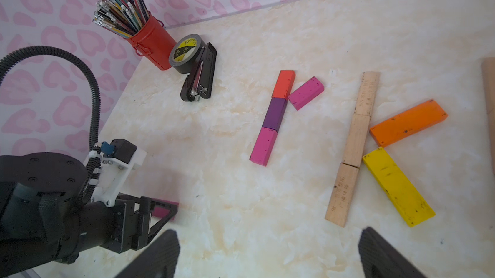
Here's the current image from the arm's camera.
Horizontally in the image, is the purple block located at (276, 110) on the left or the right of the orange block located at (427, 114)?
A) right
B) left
B
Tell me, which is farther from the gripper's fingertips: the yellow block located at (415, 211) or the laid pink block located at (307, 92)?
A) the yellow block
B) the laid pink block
B
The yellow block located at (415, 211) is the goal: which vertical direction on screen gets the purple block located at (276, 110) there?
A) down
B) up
A
